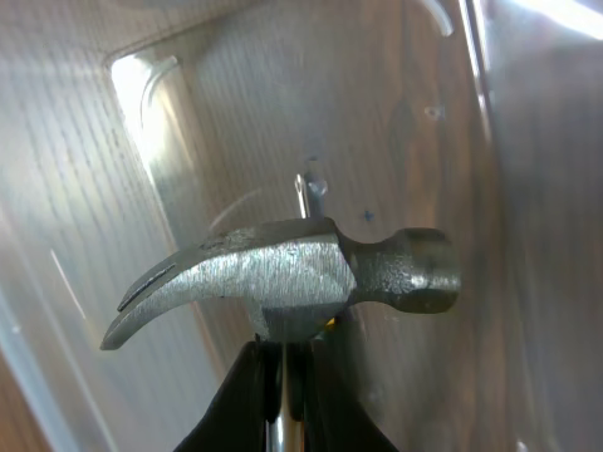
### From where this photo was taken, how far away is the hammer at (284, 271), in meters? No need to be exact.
0.08 m

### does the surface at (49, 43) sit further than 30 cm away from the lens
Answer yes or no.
no

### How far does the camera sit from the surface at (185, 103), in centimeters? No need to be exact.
19 cm

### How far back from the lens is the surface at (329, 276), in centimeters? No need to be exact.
8 cm

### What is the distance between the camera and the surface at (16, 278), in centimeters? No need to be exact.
22 cm

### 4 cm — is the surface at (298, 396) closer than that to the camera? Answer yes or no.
no

